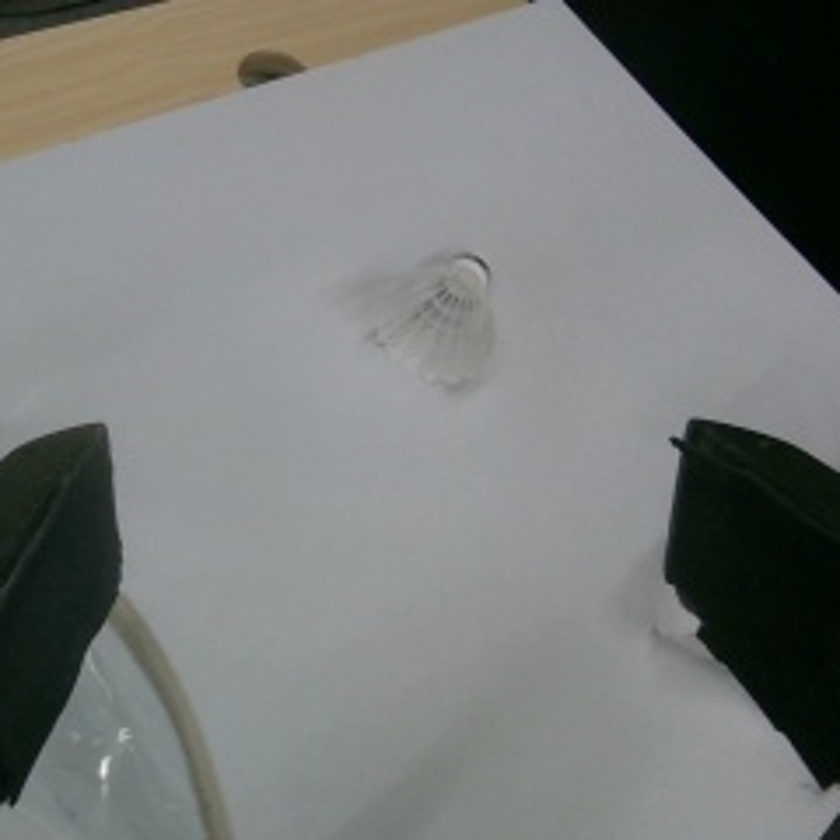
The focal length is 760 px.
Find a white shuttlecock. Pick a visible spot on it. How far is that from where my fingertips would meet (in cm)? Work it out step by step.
Where the fingertips would meet: at (384, 470), depth: about 11.4 cm
White shuttlecock: at (435, 330), depth: about 41.7 cm
Forward = object depth - fingertip depth = 41.7 - 11.4 = 30.3 cm
Right of the fingertips: about 5.4 cm
Down from the fingertips: about -5.6 cm
Distance = sqrt(forward^2 + right^2 + down^2) = sqrt(30.3^2 + 5.4^2 + (-5.6)^2) = 31.3 cm
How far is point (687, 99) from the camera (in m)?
0.58
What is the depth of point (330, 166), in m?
0.45
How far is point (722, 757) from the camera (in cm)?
35.9
